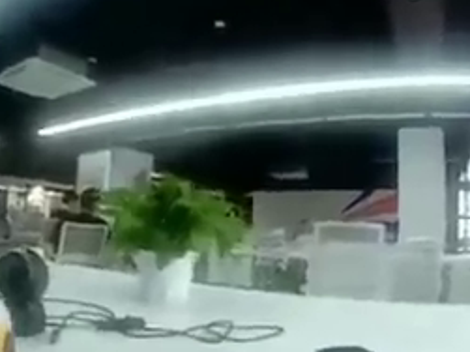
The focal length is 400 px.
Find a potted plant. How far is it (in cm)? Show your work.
Location: (171, 221)
Endpoints: (128, 256), (228, 200)
Size in the image = √((228 − 128)² + (256 − 200)²) = 115 px
Physical size ≈ 27.4 cm
Distance from the camera = focal length × physical size ÷ size in the image = 400 × 27.4 ÷ 115 = 95.3 cm
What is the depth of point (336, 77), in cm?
359.8
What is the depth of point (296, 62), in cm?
347.0
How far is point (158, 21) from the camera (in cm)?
287.1
